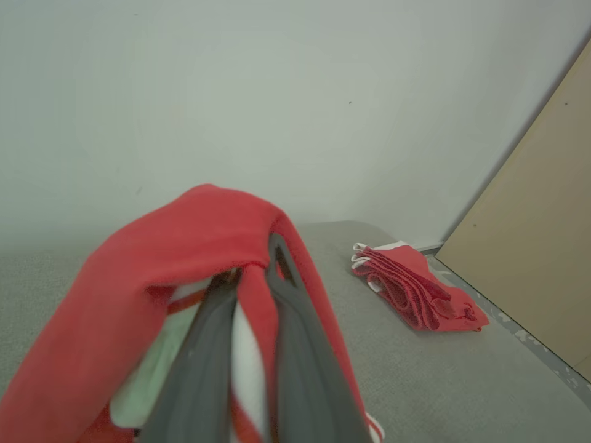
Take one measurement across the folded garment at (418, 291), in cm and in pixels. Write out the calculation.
Real span ≈ 17.1 cm
Endpoints: (365, 245), (462, 330)
Apparent span = √((462 − 365)² + (330 − 245)²) = 129 px
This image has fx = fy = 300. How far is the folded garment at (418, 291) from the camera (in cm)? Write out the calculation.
Depth = focal length × real span / apparent span = 300 × 17.1 / 129 = 39.8 cm
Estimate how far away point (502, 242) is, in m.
1.071
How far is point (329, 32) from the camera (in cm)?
48.5
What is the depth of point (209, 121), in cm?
48.0
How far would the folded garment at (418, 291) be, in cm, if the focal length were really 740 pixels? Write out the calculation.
Depth = focal length × real span / apparent span = 740 × 17.1 / 129 = 98.1 cm
